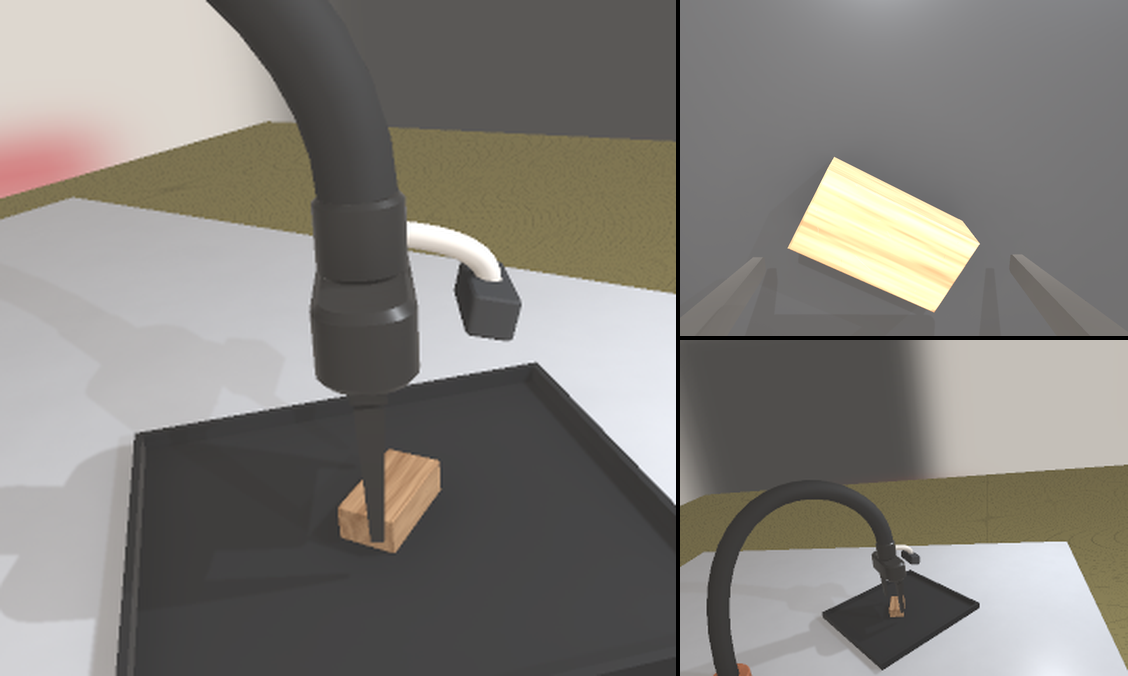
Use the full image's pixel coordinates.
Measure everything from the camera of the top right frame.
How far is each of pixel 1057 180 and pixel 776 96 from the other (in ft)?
0.437

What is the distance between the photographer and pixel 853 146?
0.413 ft

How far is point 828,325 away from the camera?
0.147m

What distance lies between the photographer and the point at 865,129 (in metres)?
0.125

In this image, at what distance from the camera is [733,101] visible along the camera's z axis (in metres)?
0.115

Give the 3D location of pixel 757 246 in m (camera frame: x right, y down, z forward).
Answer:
(-0.070, 0.038, 0.132)

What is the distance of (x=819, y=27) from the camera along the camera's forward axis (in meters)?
0.113

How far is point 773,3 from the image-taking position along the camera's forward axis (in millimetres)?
108

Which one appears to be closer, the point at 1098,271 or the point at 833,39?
the point at 833,39

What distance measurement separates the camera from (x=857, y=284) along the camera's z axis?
143mm

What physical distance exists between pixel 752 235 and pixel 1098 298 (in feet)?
0.592

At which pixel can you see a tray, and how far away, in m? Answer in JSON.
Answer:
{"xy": [899, 108], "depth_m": 0.124}

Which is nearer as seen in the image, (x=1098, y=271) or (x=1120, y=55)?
(x=1120, y=55)

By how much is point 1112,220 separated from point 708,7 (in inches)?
8.05

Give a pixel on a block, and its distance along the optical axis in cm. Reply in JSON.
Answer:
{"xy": [883, 237], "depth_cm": 11.3}

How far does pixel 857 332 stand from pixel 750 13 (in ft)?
0.519

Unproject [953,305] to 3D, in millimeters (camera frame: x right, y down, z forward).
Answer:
(25, 72, 152)

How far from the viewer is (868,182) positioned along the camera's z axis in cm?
11.6

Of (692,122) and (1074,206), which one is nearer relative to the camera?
(692,122)
